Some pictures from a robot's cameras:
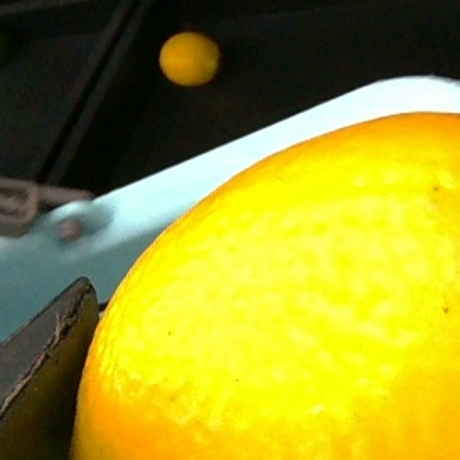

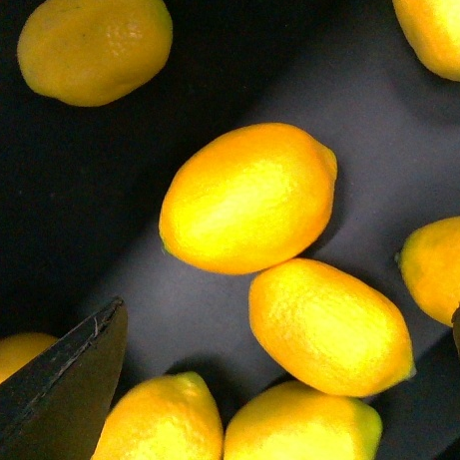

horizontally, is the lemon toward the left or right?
left
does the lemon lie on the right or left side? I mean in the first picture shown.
right
